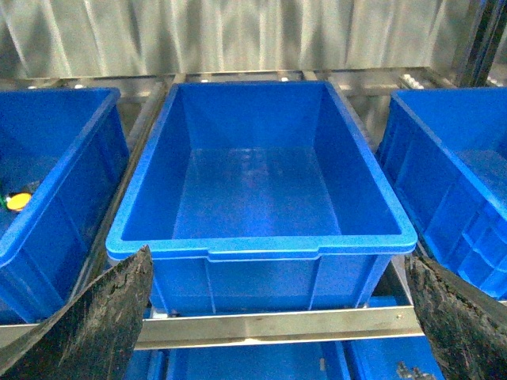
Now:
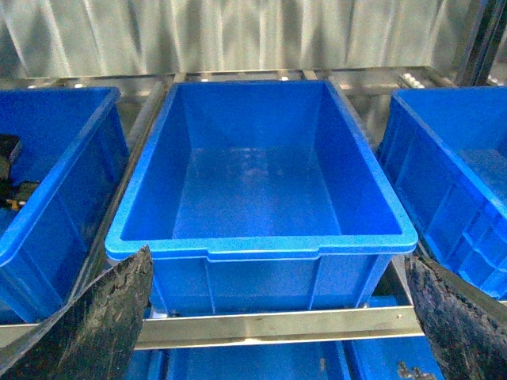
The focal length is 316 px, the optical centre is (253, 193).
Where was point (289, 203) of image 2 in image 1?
[289, 203]
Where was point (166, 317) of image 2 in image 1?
[167, 317]
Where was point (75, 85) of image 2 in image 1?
[75, 86]
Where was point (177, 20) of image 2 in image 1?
[178, 21]
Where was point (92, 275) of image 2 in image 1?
[92, 275]
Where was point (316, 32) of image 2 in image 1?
[316, 33]
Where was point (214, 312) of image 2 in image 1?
[214, 312]
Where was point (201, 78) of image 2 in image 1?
[201, 79]
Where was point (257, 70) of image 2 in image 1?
[257, 71]
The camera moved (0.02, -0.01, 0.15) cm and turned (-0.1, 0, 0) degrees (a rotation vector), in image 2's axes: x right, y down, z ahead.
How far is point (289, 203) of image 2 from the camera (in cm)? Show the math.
Same point in image 1: (289, 203)
Lens distortion: small
Corrected for the turn = (289, 203) rotated by (0.1, 0, 0) degrees = (289, 202)
Disparity in y = 202 - 203 = -1 px, too small to triangulate
Estimated depth ≈ 65.3 cm
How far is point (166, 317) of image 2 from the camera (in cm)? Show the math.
Same point in image 1: (167, 317)
Lens distortion: small
Corrected for the turn = (167, 317) rotated by (0.1, 0, 0) degrees = (167, 316)
Disparity in x = 167 - 166 = 1 px, too small to triangulate
Estimated depth ≈ 42.8 cm
